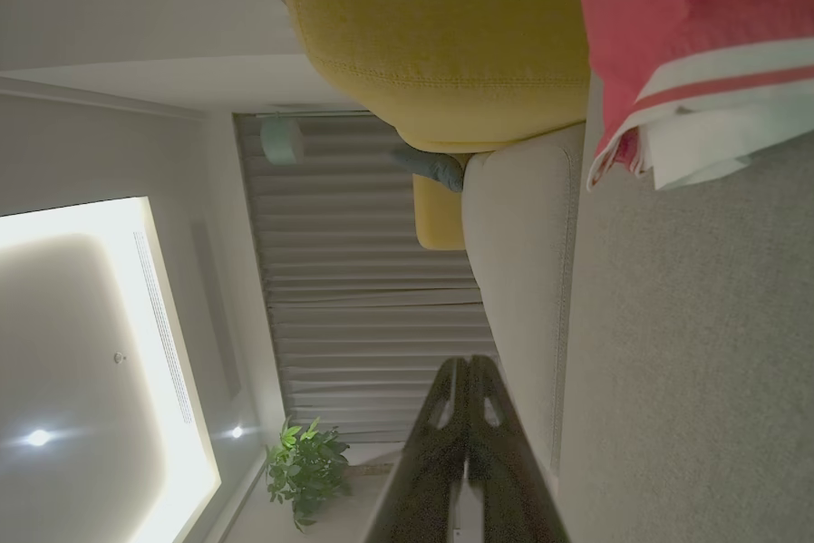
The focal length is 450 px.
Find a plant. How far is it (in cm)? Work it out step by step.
Position in the image: (304, 459)
Edges: (271, 496), (338, 441)
Apparent size = sqrt((338 - 271)^2 + (496 - 441)^2) = 87 px
Real size: about 72.3 cm
Distance = focal length * real size / apparent size = 450 * 72.3 / 87 = 374.0 cm
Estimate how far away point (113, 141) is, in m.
2.533
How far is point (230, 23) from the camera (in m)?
1.570
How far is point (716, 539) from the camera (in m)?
0.190
